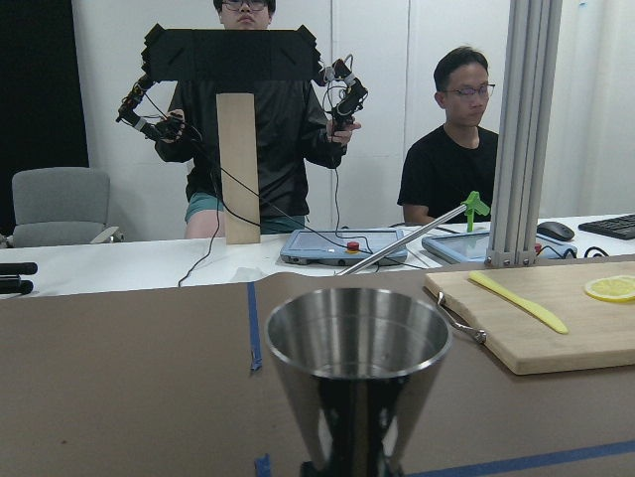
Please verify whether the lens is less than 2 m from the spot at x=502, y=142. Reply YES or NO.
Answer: YES.
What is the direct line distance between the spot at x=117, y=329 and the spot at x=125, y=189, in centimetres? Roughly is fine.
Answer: 203
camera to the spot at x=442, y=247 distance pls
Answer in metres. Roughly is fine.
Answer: 1.09
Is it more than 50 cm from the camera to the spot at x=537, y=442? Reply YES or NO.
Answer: NO.
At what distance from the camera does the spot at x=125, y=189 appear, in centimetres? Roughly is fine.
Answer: 237
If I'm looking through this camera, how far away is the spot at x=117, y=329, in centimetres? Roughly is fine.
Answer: 52
